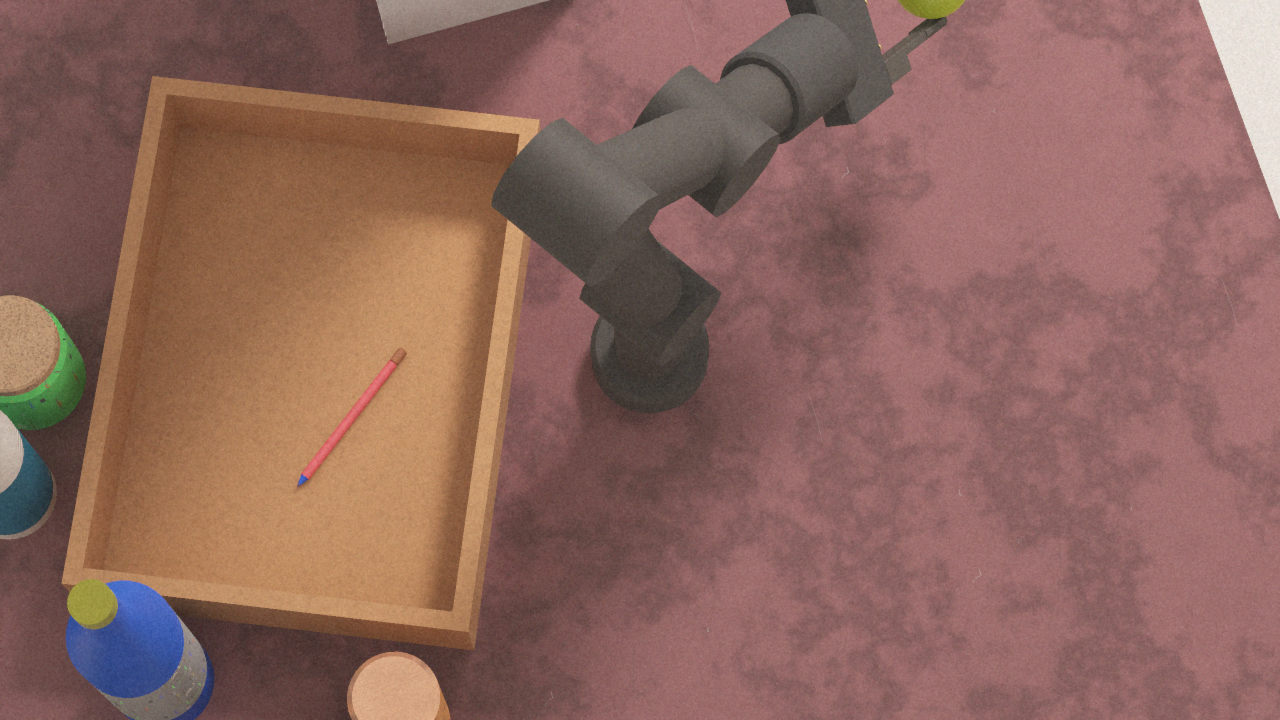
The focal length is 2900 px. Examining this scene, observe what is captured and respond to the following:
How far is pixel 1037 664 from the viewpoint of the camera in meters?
2.174

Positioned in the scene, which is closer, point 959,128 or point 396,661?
point 396,661

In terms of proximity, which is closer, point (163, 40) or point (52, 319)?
point (52, 319)

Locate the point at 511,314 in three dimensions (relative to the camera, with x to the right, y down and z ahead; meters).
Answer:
(-0.096, -0.034, 2.172)

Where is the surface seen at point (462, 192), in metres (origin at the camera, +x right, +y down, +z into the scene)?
(-0.139, -0.132, 2.275)

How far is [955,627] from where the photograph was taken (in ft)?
7.157

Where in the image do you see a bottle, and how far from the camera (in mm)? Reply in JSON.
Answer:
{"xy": [137, 651], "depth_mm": 1958}

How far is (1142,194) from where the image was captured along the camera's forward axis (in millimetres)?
2277

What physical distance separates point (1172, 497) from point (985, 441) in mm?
148

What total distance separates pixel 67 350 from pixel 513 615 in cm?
38.8

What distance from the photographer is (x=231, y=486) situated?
2209 millimetres

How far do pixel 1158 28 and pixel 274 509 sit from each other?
798 mm

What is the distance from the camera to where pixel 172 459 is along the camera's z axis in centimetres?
221.5

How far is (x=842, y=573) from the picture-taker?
2193 mm

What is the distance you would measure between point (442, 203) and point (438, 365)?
0.132m

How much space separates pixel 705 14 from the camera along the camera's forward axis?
2320mm

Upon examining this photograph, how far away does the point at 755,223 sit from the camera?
2.271 meters
